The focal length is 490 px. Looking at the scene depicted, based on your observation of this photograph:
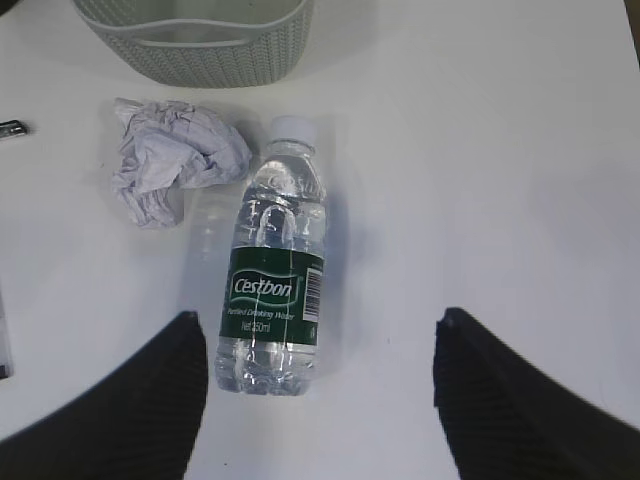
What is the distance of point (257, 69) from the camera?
1.121 feet

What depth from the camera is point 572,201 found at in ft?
1.168

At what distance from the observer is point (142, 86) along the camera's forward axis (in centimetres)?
38.1

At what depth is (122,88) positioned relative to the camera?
0.380 m

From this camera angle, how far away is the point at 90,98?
378 mm

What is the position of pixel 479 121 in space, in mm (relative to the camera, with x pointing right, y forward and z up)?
(119, 372, 75)

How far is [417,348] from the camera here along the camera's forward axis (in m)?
0.332

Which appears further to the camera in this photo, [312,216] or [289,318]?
[312,216]

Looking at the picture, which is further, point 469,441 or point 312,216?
point 312,216

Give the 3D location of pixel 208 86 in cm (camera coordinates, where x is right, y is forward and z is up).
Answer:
(-8.6, 37.1, 10.2)

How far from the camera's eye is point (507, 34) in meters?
0.390

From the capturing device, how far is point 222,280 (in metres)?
0.344

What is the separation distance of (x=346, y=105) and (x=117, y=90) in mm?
176

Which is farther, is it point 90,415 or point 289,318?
point 289,318

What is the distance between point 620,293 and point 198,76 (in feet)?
1.078

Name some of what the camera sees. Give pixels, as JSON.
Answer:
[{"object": "water bottle", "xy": [272, 271]}]

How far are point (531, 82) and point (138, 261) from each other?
32.1 centimetres

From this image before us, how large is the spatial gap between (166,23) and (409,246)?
210mm
